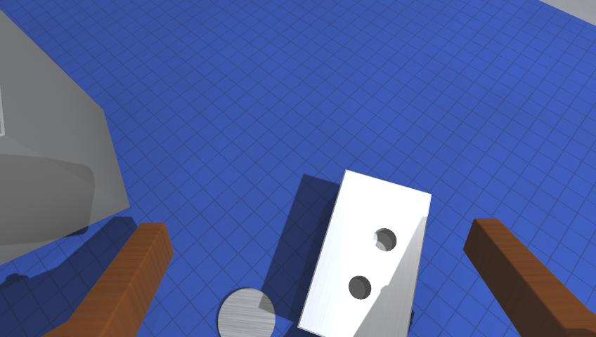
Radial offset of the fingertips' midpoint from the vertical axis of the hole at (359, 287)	2 cm
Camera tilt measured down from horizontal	65 deg
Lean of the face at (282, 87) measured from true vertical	90 deg
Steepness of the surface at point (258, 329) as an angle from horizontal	0 deg
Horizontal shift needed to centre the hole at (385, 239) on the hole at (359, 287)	2 cm
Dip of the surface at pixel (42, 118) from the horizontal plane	90 deg
